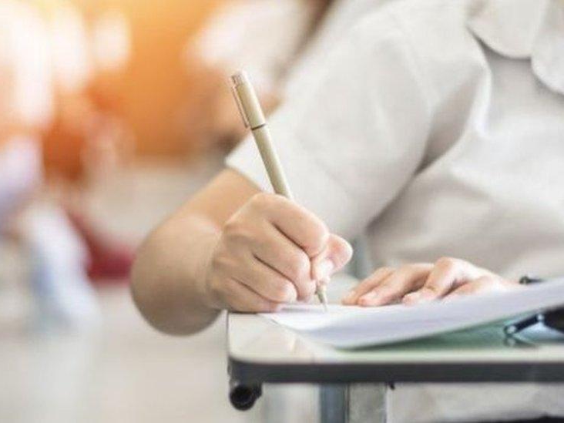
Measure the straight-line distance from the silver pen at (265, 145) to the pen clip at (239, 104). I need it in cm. Roughly 2.9 cm
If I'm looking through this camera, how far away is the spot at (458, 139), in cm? Roughly 137.1 cm
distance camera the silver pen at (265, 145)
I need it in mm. Roughly 1196 mm
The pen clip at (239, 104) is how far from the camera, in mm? Roughly 1183 mm
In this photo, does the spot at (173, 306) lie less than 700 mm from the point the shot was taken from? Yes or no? No
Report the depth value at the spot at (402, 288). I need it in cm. Roughly 120.0 cm
